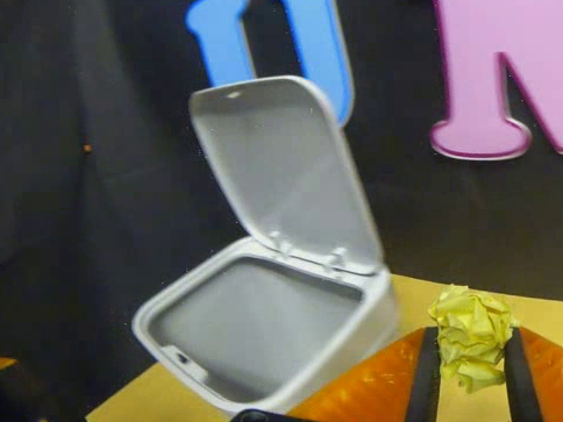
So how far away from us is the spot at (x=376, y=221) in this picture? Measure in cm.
Around 60 cm.
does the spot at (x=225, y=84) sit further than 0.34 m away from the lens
Yes
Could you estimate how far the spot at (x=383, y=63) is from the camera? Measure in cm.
Looks like 40 cm.
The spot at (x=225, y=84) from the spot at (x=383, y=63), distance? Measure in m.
Approximately 0.27 m.
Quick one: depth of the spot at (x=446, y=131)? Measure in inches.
Depth: 16 in.
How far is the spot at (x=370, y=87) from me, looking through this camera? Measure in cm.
Depth: 44 cm.
